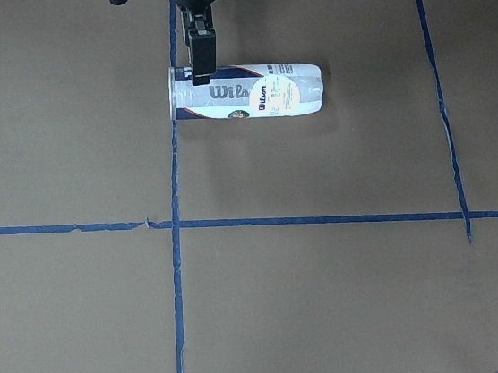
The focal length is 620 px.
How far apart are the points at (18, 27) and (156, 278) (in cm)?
44.9
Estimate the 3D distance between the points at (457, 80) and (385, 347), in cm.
42.5
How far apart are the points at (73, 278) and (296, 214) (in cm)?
30.8
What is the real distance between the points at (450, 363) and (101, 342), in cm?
43.6
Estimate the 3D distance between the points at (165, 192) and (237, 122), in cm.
14.8
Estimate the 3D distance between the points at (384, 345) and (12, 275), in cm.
48.3
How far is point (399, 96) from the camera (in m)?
0.927
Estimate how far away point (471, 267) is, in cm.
83.0
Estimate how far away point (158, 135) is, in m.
0.887
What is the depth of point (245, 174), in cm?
86.8
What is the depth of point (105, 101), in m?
0.906
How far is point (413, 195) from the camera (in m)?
0.868
